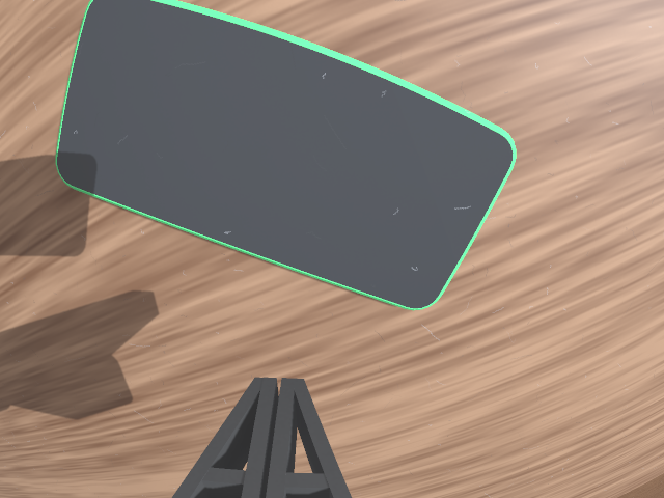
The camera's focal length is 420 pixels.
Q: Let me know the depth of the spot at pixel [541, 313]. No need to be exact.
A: Approx. 16 centimetres
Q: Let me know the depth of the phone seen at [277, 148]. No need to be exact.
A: Approx. 13 centimetres
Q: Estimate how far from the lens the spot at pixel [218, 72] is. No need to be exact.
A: Approx. 12 centimetres
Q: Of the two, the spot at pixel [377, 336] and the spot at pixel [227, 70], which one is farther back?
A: The spot at pixel [377, 336]
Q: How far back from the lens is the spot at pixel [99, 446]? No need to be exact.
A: Approx. 21 centimetres
